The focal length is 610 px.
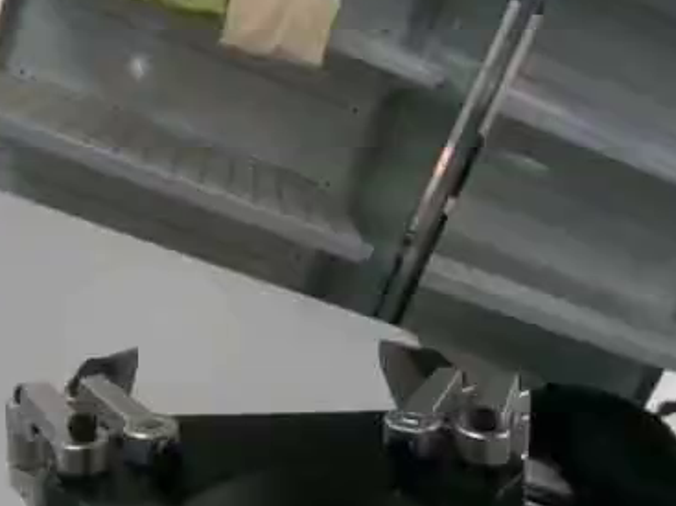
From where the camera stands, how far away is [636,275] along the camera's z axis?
5.777 ft

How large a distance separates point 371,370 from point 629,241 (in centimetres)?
138.1

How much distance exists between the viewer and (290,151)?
1514 mm

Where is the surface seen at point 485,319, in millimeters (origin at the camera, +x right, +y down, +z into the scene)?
(395, 180, 1758)

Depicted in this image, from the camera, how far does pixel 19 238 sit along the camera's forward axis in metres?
0.503

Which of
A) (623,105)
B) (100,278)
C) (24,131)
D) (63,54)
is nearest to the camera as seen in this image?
(100,278)

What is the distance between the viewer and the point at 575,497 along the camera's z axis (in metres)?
1.402

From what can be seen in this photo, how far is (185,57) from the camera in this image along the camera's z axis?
1407mm

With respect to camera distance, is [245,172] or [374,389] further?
[245,172]

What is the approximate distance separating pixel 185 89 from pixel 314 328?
1.019 metres

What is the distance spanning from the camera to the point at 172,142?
1337 mm

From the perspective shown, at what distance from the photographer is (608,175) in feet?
5.455

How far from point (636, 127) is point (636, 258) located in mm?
347

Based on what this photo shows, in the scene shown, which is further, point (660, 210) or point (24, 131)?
point (660, 210)

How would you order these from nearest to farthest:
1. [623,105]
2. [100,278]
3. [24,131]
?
[100,278] < [24,131] < [623,105]

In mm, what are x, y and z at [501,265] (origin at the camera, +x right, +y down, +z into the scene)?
(421, 32, 1683)

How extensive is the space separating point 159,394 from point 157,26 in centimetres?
120.7

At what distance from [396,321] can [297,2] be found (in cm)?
60.3

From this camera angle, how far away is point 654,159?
4.224 ft

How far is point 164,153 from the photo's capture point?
4.064ft

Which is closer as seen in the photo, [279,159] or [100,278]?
[100,278]

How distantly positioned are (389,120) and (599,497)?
3.043 feet

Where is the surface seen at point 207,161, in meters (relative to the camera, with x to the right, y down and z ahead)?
(-0.291, -0.204, 1.320)
